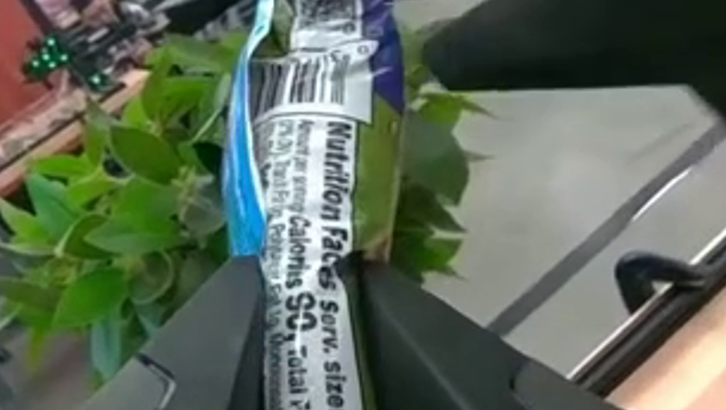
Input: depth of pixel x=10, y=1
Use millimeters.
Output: 3208
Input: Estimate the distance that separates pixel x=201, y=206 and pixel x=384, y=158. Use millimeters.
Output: 161
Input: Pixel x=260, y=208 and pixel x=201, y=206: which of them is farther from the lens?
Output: pixel x=201, y=206
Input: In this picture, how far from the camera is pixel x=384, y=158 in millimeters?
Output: 109
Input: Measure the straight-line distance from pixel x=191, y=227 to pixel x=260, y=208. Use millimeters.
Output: 160
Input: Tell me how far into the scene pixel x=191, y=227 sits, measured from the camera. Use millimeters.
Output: 258
